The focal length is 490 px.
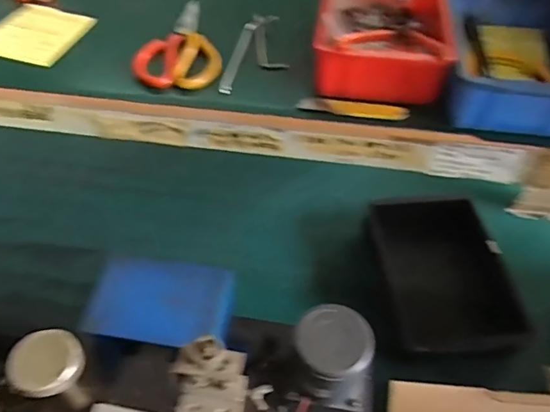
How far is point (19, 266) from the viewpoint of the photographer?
3.054 ft

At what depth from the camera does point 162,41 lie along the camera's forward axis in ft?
1.853

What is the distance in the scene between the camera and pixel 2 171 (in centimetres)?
109.1

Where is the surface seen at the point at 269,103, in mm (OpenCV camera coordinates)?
(-6, -108, 524)

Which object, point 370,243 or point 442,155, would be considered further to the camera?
point 370,243

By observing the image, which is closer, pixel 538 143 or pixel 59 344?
pixel 59 344

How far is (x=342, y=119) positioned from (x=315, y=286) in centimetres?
45.5

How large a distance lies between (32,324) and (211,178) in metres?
0.401

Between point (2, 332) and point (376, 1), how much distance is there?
2.349 ft

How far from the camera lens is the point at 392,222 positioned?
0.917m

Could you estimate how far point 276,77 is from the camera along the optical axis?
551 mm

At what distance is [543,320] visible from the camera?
84.8 cm

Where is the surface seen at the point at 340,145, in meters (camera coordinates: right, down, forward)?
(0.068, -0.063, 0.515)

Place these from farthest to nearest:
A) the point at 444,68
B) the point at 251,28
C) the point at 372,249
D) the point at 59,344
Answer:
the point at 372,249
the point at 251,28
the point at 444,68
the point at 59,344

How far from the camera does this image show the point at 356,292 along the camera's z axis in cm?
88.5

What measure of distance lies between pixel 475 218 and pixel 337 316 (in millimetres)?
472

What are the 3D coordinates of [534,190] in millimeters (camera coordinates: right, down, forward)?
(278, -16, 538)

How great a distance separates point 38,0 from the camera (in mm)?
639

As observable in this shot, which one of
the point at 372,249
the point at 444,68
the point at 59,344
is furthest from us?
the point at 372,249

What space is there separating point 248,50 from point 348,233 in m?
0.428

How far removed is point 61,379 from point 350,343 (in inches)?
10.53

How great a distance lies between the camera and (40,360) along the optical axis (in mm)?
377
